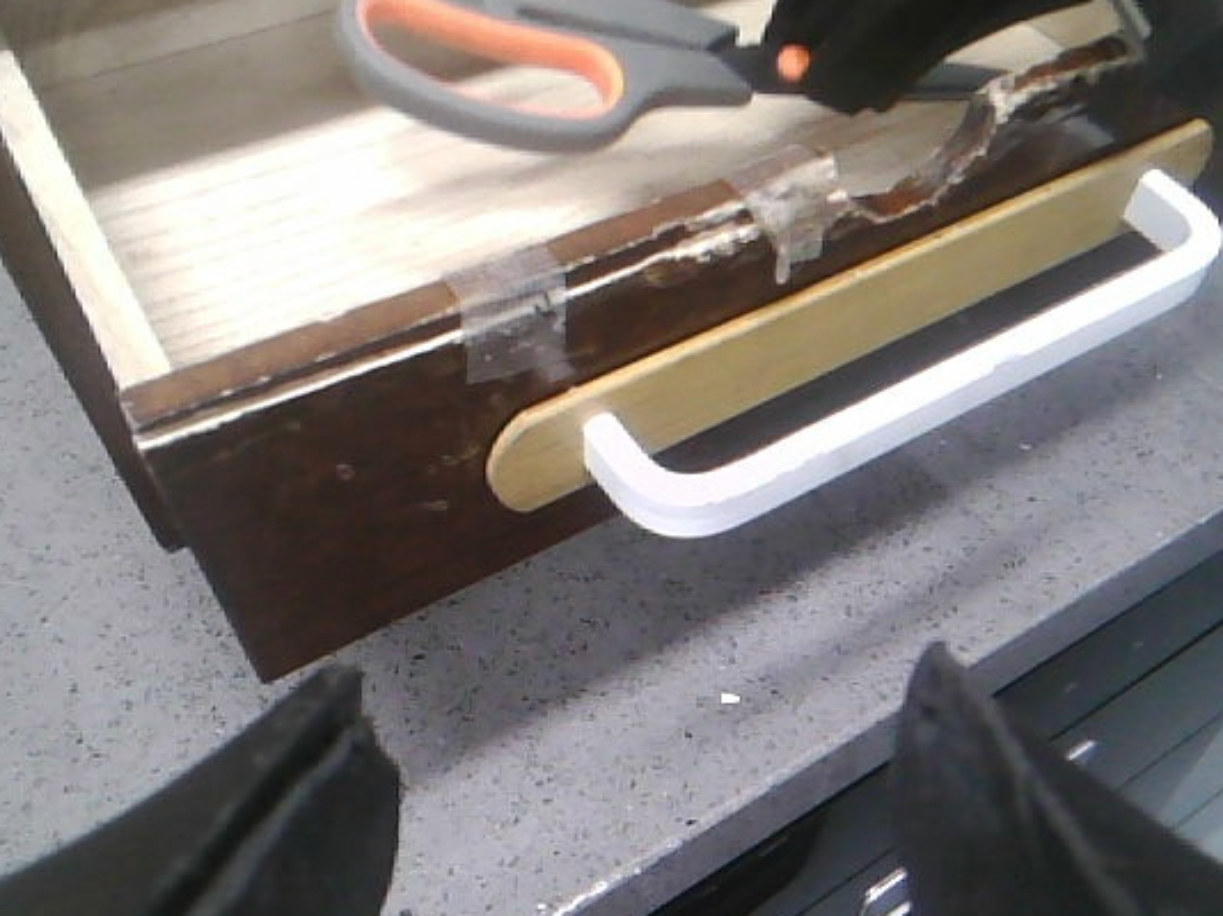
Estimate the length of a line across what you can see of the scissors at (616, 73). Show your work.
Real size ~ 11.5 cm
Opposite edges: (356, 73), (805, 73)
Size in pixels = 805 - 356 = 449 px
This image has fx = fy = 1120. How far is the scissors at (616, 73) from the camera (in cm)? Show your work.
Distance from the camera = focal length * real size / size in pixels = 1120 * 11.5 / 449 = 28.7 cm
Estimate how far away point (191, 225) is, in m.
0.317
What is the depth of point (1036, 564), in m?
0.382
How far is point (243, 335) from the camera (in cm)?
28.9
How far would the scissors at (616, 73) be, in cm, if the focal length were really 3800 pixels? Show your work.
Distance from the camera = focal length * real size / size in pixels = 3800 * 11.5 / 449 = 97.3 cm
